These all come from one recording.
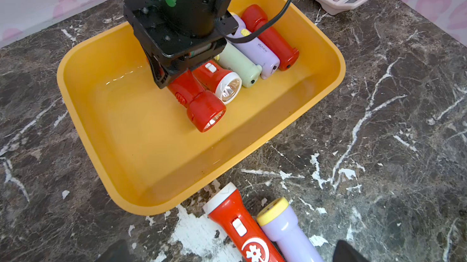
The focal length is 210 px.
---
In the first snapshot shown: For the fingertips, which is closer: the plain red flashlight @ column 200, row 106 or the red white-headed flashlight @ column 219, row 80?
Measured against the plain red flashlight @ column 200, row 106 and the red white-headed flashlight @ column 219, row 80, the gripper tips sit closer to the plain red flashlight.
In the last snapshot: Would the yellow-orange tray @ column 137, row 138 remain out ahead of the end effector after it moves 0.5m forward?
no
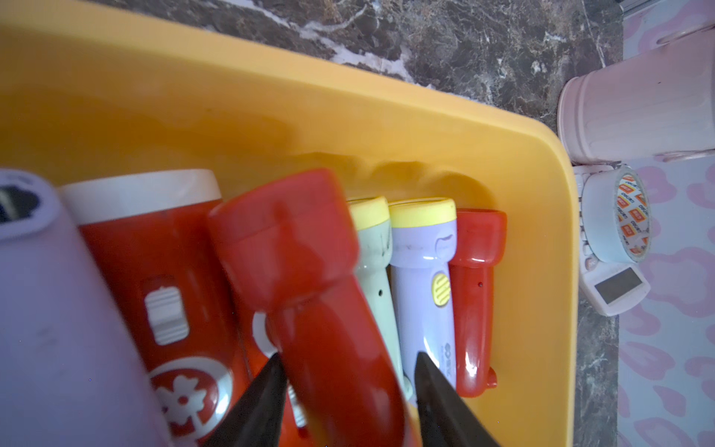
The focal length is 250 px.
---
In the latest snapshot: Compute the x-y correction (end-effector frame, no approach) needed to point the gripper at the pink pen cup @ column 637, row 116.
Aiming the tool tip at the pink pen cup @ column 637, row 116 without moving forward requires 0.248m to the right and 0.067m up.
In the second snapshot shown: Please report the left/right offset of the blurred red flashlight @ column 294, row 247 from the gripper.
To line the gripper up with the blurred red flashlight @ column 294, row 247, it needs to move 0.017m to the left.
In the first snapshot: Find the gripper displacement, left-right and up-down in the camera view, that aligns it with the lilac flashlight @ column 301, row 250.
The end effector points straight at the lilac flashlight @ column 301, row 250 after shifting 0.080m to the right and 0.139m down.
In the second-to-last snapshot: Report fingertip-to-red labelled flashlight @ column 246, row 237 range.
The straight-line distance between the gripper tips and the red labelled flashlight @ column 246, row 237 is 0.163m.
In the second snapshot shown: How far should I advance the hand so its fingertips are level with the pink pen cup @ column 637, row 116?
Along the tool axis, the pink pen cup @ column 637, row 116 sits beyond the tool tip by 0.169m.
